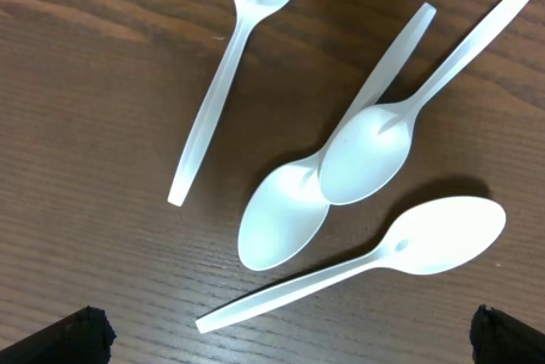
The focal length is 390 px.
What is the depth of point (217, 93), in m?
0.205
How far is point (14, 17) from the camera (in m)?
0.204
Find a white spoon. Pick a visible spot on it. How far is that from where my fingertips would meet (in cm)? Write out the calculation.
Where the fingertips would meet: pixel (283, 330), depth ≈ 9.5 cm
White spoon: pixel (444, 232), depth ≈ 19.6 cm
Forward = object depth - fingertip depth = 19.6 - 9.5 = 10.1 cm
Right of the fingertips ≈ 8.1 cm
Down from the fingertips ≈ -1.4 cm
Total distance = √(forward² + right² + down²) = √(10.1² + 8.1² + (-1.4)²) = 13.0 cm
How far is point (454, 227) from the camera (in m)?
0.195
